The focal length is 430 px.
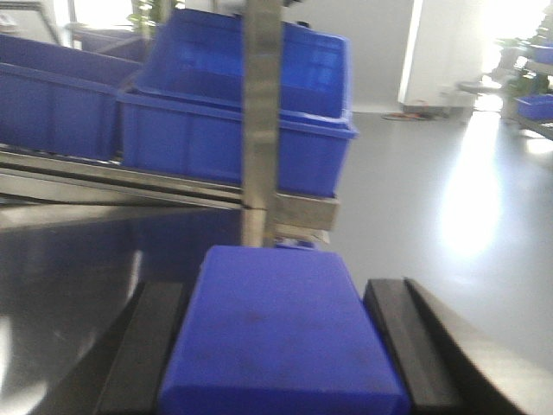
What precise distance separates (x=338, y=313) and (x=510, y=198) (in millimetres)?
2868

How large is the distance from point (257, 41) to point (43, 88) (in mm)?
458

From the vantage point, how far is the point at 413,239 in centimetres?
212.7

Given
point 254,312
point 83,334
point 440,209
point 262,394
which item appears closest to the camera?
point 262,394

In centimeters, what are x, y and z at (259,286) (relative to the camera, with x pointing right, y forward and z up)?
(-0.5, 10.3, -2.2)

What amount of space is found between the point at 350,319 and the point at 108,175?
2.726 feet

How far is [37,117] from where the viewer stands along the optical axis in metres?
0.873

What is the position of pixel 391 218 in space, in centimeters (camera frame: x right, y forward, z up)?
(62.0, 234.3, -13.6)

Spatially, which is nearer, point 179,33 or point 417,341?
point 417,341

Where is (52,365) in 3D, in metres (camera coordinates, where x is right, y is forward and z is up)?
(-0.237, 0.450, -0.180)

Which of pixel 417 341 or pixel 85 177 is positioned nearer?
pixel 417 341

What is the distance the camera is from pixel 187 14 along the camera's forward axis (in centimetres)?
98.7

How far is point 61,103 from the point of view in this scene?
867 millimetres

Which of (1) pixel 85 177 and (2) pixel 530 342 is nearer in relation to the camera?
(1) pixel 85 177

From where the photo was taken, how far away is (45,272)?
0.602 m

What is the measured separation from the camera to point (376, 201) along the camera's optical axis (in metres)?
2.543

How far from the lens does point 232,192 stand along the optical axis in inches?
33.51

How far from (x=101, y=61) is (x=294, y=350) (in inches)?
44.67

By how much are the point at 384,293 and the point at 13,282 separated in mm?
615

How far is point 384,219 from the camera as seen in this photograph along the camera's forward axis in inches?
91.74

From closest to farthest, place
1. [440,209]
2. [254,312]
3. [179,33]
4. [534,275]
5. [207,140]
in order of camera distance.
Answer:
[254,312] < [207,140] < [179,33] < [534,275] < [440,209]

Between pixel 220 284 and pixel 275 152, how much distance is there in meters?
0.676

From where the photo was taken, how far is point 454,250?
2.047m
